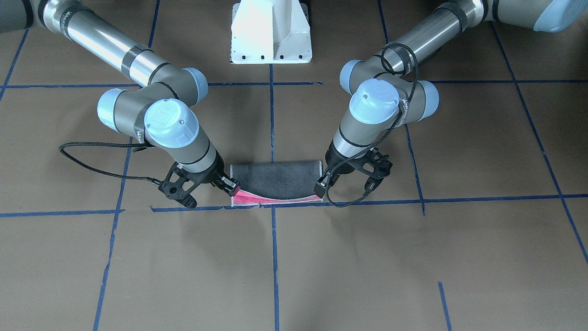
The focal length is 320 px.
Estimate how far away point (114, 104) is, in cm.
55.3
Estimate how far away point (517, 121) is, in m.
0.972
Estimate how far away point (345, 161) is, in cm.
64.3
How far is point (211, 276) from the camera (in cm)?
75.5
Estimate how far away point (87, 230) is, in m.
0.787
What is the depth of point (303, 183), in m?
0.854
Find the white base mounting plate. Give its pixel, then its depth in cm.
(262, 31), 100.7 cm
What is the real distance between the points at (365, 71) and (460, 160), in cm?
44.7
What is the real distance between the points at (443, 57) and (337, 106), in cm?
42.7
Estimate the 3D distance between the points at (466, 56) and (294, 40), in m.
0.587
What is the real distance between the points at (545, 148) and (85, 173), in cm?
130.8
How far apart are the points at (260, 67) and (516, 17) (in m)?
0.680
